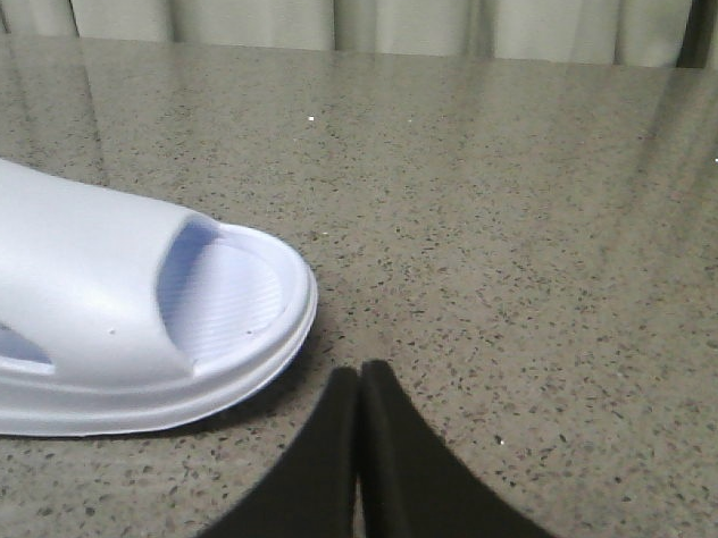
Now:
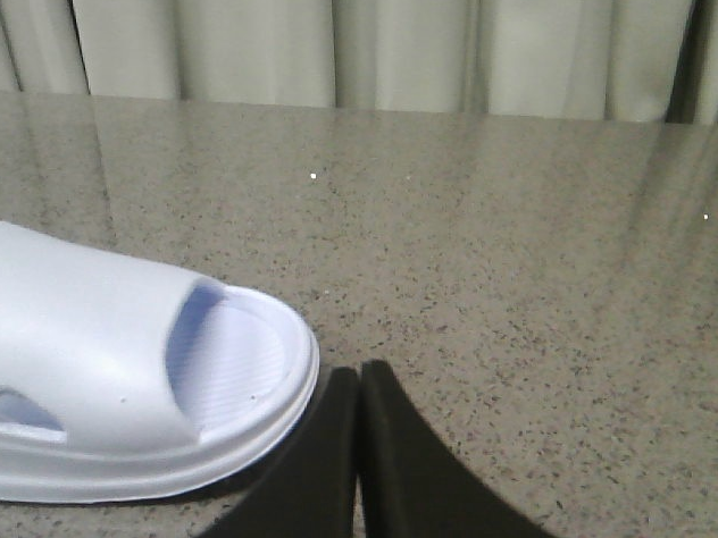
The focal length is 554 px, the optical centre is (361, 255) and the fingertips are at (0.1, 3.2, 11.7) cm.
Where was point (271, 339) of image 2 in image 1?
[268, 276]
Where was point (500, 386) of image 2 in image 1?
[503, 324]
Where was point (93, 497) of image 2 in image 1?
[86, 430]
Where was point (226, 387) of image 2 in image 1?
[221, 323]
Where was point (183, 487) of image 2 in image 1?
[178, 420]
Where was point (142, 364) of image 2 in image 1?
[132, 299]
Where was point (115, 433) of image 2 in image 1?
[105, 365]
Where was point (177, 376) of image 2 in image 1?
[170, 312]
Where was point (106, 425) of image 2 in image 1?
[96, 357]
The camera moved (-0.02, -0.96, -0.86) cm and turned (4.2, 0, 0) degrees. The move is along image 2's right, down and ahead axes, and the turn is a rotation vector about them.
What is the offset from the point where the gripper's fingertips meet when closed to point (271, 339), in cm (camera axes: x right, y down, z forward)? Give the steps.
Match in image 1: (268, 276)
Lens distortion: small
With the camera's turn undone = (268, 276) rotated by (-4.2, 0, 0) degrees = (267, 317)
Shift in y = 317 - 339 = -22 px
Pixels from centre = 317 - 255 = 62 px
Depth = (focal length * move down - pixels from centre * move ahead) / shift = (554 * (-0.96) - 62 * (-0.86)) / (-22) = (-531.84 - (-53.32)) / (-22) = -478.52 / (-22) = 21.8 cm
Right of the camera = (x - centre x) * depth / focal length = (271 - 361) * 21.8 / 554 = -3.5 cm
Down from the camera = (y - centre y) * depth / focal length = (339 - 255) * 21.8 / 554 = 3.3 cm
Offset = (right, down, depth) - fingertips = (-3.5, 3.3, 21.8) - (0.1, 3.2, 11.7) = (-3.6, 0.1, 10.1) cm
Between the fingers? no
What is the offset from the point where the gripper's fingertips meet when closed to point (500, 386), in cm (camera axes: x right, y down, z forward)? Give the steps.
Match in image 1: (503, 324)
Lens distortion: small
With the camera's turn undone = (503, 324) rotated by (-4.2, 0, 0) degrees = (505, 366)
Shift in y = 366 - 386 = -20 px
Pixels from centre = 366 - 255 = 111 px
Depth = (focal length * move down - pixels from centre * move ahead) / shift = (554 * (-0.96) - 111 * (-0.86)) / (-20) = (-531.84 - (-95.46)) / (-20) = -436.38 / (-20) = 21.8 cm
Right of the camera = (x - centre x) * depth / focal length = (500 - 361) * 21.8 / 554 = 5.5 cm
Down from the camera = (y - centre y) * depth / focal length = (386 - 255) * 21.8 / 554 = 5.2 cm
Offset = (right, down, depth) - fingertips = (5.5, 5.2, 21.8) - (0.1, 3.2, 11.7) = (5.4, 2.0, 10.1) cm
Between the fingers? no
